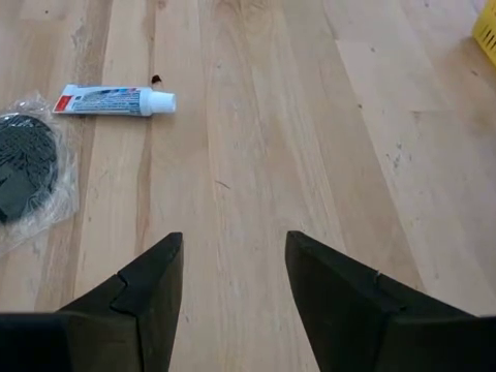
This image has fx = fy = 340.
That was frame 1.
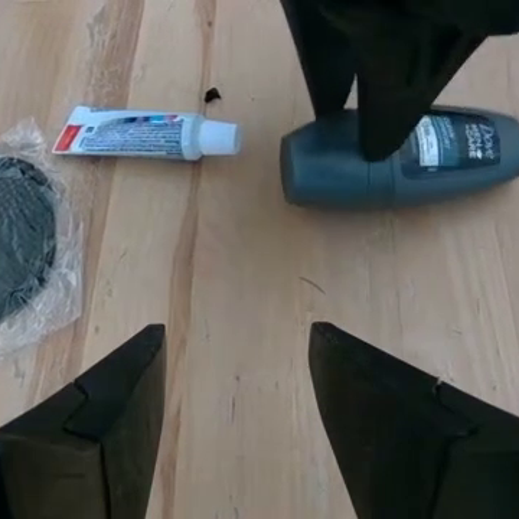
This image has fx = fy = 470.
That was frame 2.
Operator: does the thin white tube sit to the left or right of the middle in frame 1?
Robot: left
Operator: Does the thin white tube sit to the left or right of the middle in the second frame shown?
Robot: left
